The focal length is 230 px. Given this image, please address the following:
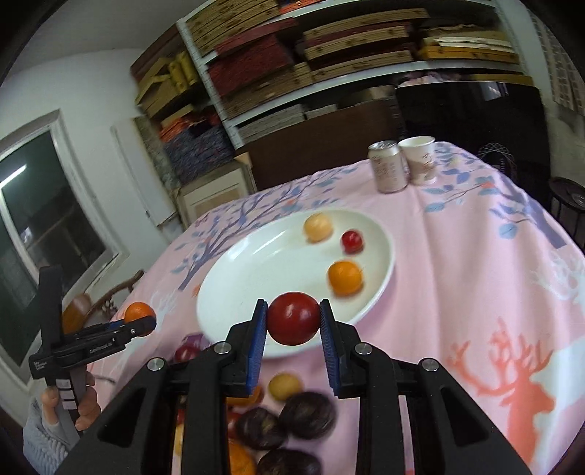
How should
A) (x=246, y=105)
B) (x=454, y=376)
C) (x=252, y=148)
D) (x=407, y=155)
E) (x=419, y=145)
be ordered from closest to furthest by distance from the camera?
(x=454, y=376), (x=419, y=145), (x=407, y=155), (x=246, y=105), (x=252, y=148)

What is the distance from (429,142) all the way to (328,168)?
2.778ft

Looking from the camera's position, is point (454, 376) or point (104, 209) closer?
point (454, 376)

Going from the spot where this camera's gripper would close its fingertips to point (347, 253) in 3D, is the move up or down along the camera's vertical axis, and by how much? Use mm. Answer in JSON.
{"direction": "up", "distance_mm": 31}

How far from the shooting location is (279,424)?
0.441 feet

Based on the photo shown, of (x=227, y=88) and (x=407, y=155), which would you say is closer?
(x=407, y=155)

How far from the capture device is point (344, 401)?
147 mm

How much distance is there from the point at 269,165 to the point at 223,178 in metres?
0.300

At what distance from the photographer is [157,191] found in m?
1.350

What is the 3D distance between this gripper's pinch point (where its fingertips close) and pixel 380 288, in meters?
0.094

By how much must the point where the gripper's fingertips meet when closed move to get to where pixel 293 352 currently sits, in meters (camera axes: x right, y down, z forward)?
(-0.002, 0.047, 0.040)

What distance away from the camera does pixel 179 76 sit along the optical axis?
101.8 cm

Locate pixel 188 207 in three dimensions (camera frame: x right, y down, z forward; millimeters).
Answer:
(-739, -292, 1433)

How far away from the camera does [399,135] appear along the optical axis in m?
0.933

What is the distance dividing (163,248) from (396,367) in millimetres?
1618

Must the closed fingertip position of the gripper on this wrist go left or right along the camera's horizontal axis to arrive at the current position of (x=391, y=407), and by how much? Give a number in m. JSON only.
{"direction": "right", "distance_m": 0.024}

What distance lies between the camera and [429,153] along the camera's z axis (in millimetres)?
324

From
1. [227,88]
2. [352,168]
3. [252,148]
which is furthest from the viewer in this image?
[252,148]

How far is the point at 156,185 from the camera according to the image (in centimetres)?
133.9

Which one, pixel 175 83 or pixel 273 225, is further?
pixel 175 83

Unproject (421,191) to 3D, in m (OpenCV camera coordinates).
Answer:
(0.230, -0.105, 0.351)

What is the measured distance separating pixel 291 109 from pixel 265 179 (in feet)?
1.424

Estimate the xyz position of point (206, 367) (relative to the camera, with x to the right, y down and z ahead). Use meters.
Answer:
(-0.029, 0.038, 0.062)

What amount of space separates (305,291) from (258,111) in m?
1.155

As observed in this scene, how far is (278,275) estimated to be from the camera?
309 mm

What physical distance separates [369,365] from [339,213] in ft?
0.950

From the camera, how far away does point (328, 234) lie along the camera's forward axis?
33.4 centimetres
